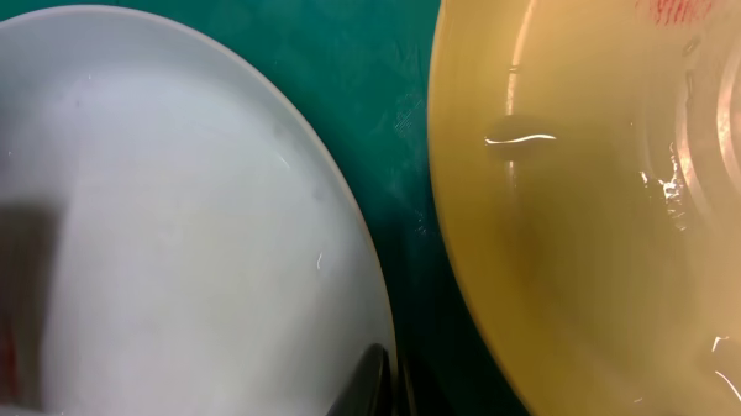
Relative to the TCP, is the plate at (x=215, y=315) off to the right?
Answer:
No
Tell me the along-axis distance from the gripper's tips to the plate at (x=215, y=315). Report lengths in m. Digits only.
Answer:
0.017
